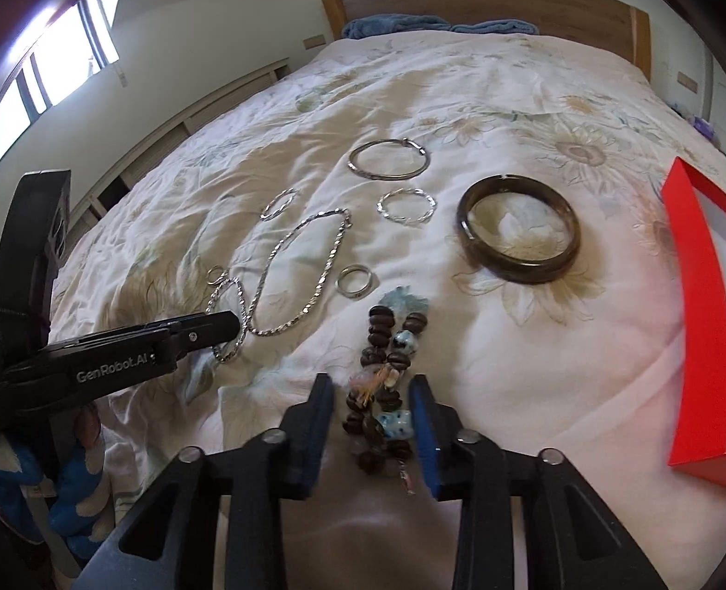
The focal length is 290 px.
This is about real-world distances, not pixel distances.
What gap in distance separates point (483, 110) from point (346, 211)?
0.198 meters

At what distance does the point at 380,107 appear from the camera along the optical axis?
282mm

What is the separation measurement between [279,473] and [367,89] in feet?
1.339

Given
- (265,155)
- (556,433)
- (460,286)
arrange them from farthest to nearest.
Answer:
(265,155) > (460,286) > (556,433)

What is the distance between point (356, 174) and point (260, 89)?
1889 mm

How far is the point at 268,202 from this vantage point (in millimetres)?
233

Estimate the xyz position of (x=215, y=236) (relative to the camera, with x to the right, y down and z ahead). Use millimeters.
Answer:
(-125, -51, 215)

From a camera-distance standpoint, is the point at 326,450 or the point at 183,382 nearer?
the point at 326,450

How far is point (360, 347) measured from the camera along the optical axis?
0.122 metres

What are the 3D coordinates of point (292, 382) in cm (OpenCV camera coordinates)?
(-3.2, 3.9, 12.2)

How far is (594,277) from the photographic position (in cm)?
11.4

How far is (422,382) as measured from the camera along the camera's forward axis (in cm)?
10.2

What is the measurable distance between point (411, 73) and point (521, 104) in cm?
19.0

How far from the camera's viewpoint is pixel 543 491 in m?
0.048

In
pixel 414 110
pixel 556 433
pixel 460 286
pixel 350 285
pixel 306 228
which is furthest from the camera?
pixel 414 110

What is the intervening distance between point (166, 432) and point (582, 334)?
22.7 cm

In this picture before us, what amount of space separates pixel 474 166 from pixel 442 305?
0.411ft

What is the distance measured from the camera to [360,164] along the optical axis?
0.750 ft

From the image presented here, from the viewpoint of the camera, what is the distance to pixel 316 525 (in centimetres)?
8.2

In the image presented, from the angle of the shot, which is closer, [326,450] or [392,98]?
[326,450]

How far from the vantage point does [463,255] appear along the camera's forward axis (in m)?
0.143

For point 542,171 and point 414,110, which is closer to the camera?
point 542,171

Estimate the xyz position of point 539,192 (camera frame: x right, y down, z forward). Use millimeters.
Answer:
(109, -65, 144)
